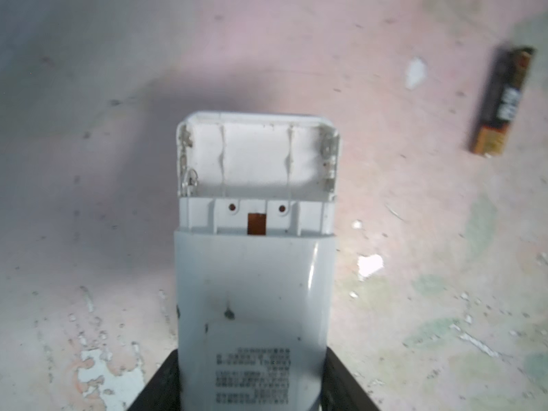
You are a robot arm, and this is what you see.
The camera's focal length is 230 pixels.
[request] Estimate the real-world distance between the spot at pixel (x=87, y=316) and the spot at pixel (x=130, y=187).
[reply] 0.081 m
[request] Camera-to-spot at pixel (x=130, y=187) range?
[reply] 0.117 m
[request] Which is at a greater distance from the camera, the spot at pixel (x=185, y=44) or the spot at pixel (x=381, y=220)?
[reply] the spot at pixel (x=381, y=220)
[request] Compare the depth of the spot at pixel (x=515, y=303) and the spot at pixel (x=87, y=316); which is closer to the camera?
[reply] the spot at pixel (x=87, y=316)
